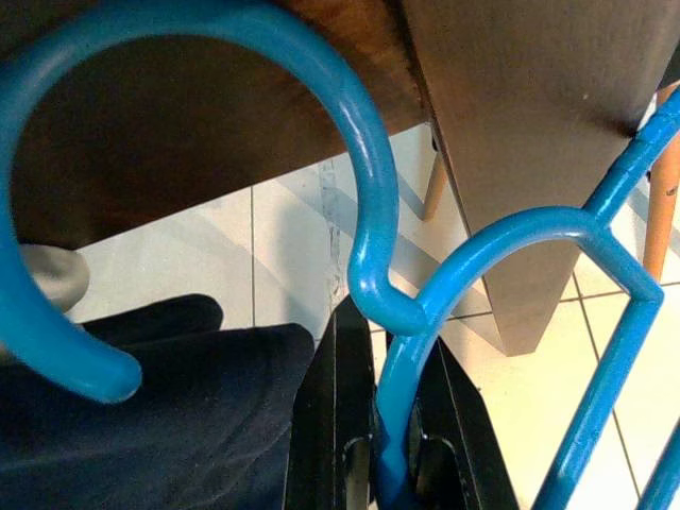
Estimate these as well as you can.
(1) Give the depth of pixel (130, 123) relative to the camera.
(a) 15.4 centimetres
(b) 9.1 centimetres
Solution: b
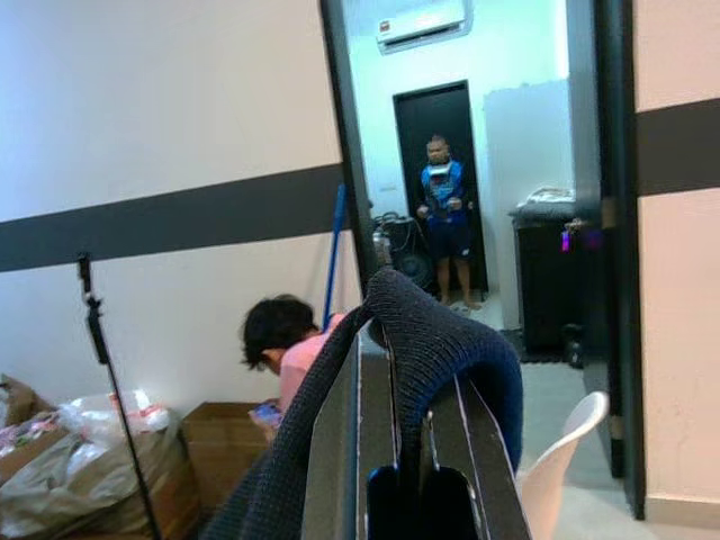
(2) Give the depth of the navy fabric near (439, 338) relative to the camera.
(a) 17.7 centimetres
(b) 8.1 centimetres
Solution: b
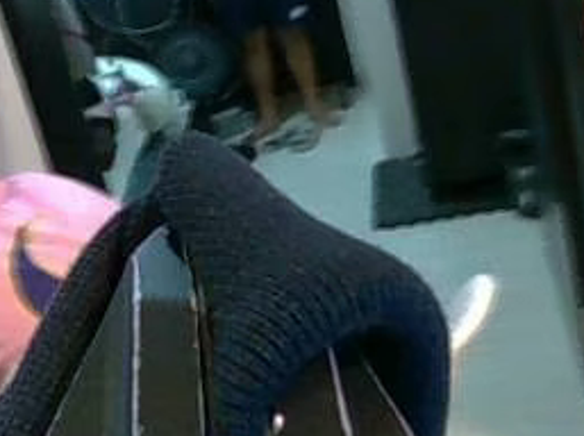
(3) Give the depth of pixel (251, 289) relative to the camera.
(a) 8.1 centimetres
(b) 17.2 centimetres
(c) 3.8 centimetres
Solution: a
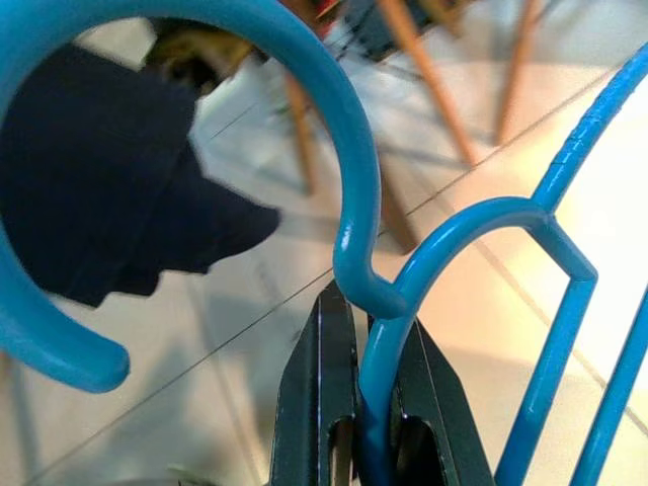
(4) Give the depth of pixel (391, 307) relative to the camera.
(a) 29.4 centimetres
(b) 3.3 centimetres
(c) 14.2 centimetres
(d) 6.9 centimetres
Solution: d
